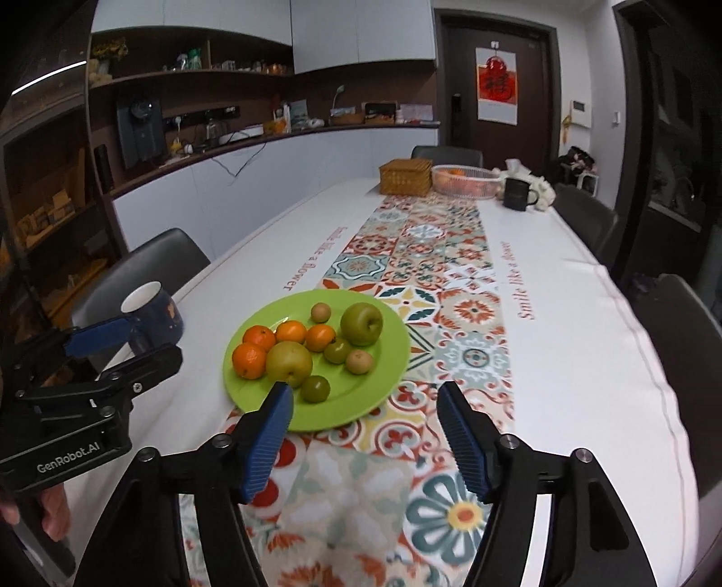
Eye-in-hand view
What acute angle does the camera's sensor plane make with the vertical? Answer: 35°
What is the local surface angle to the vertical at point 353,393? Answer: 69°
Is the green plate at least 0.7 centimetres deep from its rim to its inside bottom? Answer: Yes
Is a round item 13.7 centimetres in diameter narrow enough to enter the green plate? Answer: Yes
